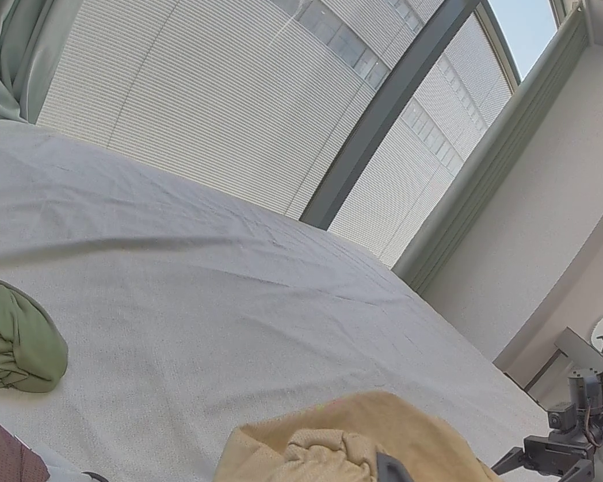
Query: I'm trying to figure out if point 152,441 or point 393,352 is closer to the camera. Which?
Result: Point 152,441
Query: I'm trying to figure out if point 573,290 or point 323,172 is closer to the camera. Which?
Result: Point 323,172
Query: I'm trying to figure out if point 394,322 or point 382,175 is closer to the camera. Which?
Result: Point 394,322
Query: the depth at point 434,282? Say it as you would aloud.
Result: Two hundred thirteen centimetres
